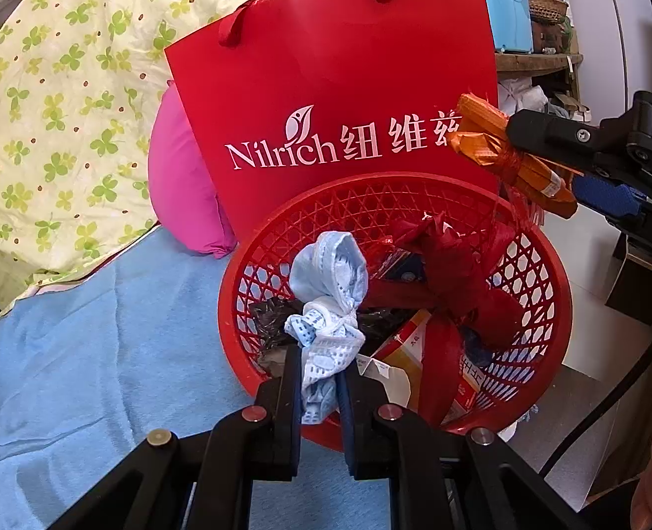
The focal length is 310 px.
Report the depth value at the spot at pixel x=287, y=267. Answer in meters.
Approximately 0.27 meters
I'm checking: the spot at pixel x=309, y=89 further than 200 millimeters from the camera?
Yes
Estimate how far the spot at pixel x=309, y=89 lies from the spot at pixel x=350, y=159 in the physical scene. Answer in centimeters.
Approximately 8 centimeters
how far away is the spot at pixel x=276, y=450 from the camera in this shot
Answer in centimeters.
Approximately 7 centimeters
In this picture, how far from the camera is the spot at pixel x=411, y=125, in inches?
Approximately 10 inches
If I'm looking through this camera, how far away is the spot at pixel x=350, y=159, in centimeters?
Approximately 28 centimeters
